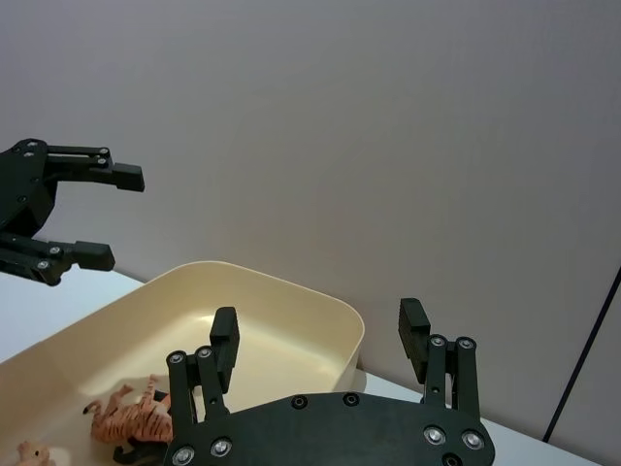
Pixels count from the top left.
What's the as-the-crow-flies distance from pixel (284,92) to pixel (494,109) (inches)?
7.5in
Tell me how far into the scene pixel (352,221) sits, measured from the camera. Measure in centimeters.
39.2cm
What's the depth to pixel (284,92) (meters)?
0.372m
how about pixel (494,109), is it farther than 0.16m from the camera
yes
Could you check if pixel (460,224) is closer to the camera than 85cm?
yes
